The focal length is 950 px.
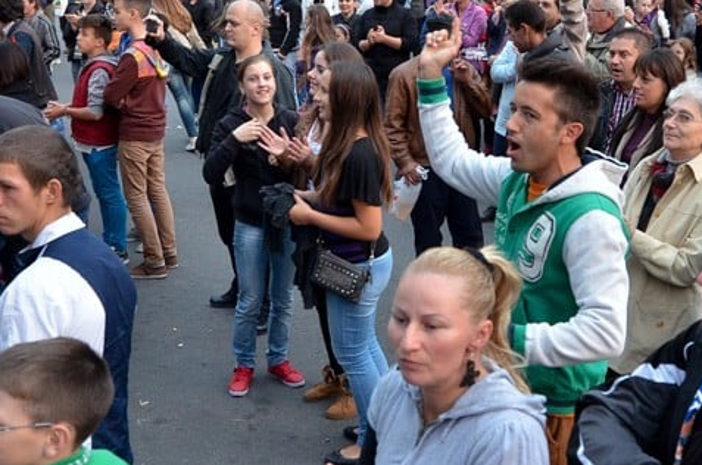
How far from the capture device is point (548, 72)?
283 cm

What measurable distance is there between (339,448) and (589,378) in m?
2.11

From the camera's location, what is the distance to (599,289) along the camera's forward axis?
2.70 meters

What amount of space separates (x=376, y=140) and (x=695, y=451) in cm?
260

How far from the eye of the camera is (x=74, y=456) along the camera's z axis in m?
2.19

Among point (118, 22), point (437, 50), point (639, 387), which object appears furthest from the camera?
point (118, 22)

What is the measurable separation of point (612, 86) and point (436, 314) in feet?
14.0

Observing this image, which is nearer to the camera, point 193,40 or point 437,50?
point 437,50

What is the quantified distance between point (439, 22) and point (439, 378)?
2.47 m

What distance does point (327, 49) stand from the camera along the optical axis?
16.6 feet

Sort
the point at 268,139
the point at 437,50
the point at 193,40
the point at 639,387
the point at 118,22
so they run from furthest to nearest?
the point at 193,40 → the point at 118,22 → the point at 268,139 → the point at 437,50 → the point at 639,387

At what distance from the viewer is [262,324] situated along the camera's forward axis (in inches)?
237

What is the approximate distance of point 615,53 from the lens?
5.27 metres

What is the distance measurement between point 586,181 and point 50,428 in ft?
5.29

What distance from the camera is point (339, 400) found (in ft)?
16.8

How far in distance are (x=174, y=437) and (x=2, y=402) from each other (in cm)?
285

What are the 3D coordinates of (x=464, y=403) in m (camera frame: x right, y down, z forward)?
(0.26, 0.38, 2.14)

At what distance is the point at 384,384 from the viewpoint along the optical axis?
238cm

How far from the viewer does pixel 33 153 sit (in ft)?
9.74

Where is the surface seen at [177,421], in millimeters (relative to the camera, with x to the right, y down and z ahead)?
(-906, 989, 5089)

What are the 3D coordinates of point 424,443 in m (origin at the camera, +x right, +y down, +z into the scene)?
(0.17, 0.48, 2.18)

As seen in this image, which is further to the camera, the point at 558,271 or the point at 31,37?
the point at 31,37

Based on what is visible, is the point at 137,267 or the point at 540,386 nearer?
the point at 540,386
